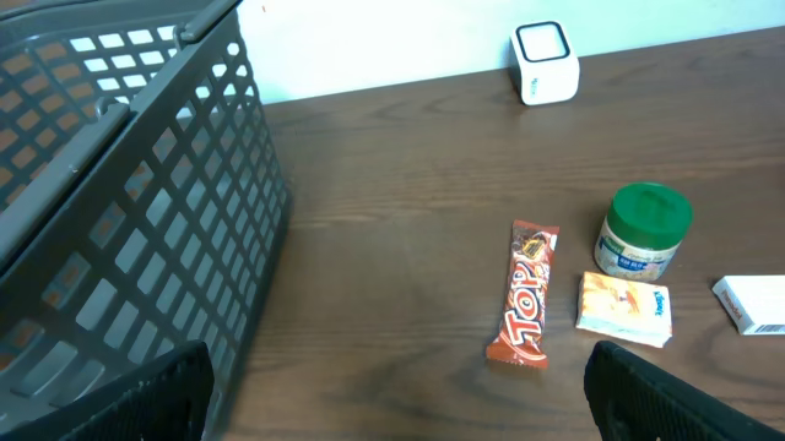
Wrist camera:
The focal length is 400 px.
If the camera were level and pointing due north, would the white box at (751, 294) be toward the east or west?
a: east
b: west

a

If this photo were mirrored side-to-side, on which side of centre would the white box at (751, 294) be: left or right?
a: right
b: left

b

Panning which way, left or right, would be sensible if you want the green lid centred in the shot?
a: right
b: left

a

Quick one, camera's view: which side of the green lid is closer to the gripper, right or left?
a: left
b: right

a

